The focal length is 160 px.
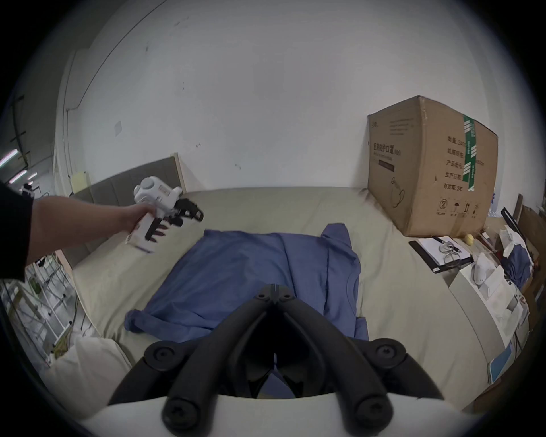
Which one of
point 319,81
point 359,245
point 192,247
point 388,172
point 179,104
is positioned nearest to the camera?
point 359,245

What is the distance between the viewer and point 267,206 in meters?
0.81

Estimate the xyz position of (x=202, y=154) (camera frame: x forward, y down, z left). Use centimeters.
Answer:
(117.1, -52.2, 57.3)

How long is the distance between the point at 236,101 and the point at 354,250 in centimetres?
115.7

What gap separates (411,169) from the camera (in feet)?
1.35

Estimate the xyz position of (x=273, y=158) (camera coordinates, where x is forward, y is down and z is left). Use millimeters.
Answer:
(1069, -420, -2)

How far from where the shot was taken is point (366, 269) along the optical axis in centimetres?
36.6

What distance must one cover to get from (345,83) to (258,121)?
647mm

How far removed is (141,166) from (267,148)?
3.055ft

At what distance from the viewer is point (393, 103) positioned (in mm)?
676

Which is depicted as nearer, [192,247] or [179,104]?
[192,247]

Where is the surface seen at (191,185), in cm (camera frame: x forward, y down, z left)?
(132.5, -30.0, 73.4)

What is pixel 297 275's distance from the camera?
371 mm

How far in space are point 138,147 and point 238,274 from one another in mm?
1899

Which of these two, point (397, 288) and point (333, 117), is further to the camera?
point (333, 117)

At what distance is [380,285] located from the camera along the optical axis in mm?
312

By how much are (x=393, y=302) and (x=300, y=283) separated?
0.741 ft

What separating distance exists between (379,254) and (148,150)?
200.2 centimetres

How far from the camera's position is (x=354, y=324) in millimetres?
240

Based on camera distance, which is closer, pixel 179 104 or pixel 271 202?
pixel 271 202

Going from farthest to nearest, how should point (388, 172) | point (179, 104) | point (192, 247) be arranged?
point (179, 104)
point (388, 172)
point (192, 247)

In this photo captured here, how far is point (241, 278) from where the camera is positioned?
1.274ft

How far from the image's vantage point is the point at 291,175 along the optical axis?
1094 mm
